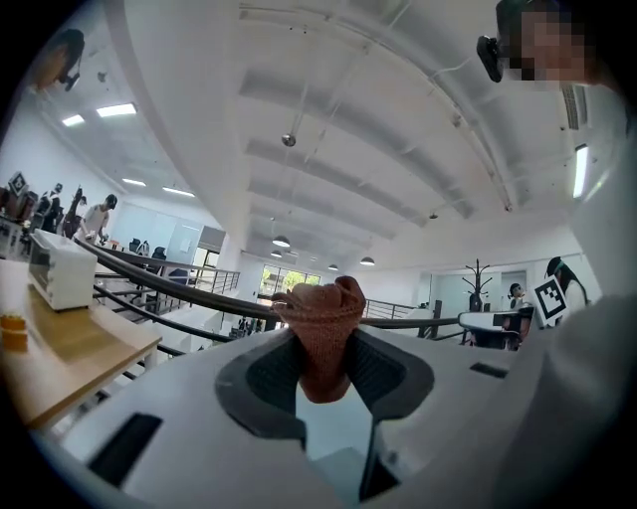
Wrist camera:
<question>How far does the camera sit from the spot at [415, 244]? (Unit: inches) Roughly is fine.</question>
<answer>193 in</answer>
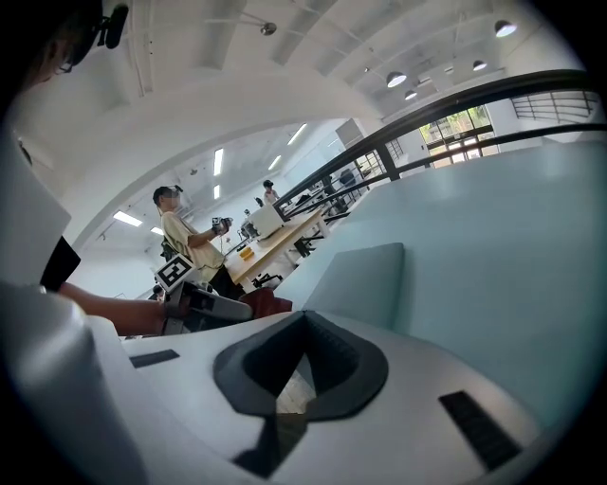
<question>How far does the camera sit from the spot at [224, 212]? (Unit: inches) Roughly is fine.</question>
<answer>211 in</answer>
